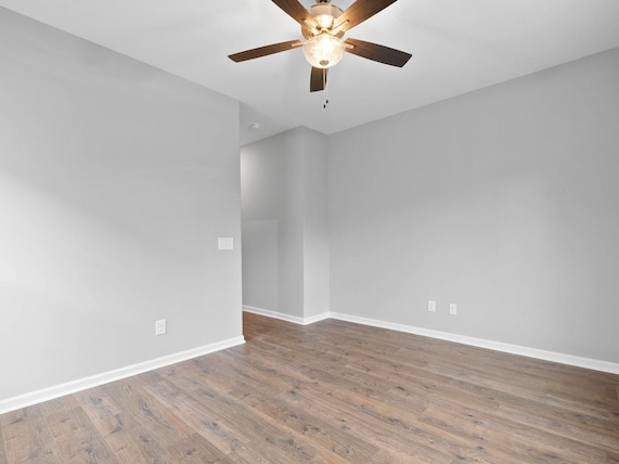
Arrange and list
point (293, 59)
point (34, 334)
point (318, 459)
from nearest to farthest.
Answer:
point (318, 459), point (34, 334), point (293, 59)

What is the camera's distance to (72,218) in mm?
2473

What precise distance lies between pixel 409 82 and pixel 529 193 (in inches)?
59.6

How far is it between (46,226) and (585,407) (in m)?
3.81

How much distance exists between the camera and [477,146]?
3246 millimetres

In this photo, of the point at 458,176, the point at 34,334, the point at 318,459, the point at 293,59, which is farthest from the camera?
the point at 458,176

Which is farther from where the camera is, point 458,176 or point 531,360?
point 458,176

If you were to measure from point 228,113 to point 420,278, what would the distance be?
8.98 feet

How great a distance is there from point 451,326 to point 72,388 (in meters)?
3.37

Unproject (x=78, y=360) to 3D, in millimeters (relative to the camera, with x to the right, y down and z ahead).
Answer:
(-1688, 943, 2486)

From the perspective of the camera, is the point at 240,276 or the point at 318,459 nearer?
the point at 318,459

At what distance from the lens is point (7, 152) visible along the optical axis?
7.30ft

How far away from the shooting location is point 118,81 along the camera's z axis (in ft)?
8.93

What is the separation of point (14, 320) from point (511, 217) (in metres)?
3.97

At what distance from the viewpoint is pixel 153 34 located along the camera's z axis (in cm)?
244

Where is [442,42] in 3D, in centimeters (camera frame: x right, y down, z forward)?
(101, -143, 244)

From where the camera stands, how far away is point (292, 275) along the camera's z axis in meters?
4.41

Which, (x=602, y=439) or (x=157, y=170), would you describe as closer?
(x=602, y=439)

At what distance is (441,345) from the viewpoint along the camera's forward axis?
3.29 meters

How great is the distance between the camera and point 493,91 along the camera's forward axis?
10.2 ft

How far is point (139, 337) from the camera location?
9.17 ft

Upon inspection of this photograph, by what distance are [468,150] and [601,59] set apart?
1181 mm

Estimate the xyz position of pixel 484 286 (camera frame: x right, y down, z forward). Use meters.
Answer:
(1.74, 0.55, 3.18)
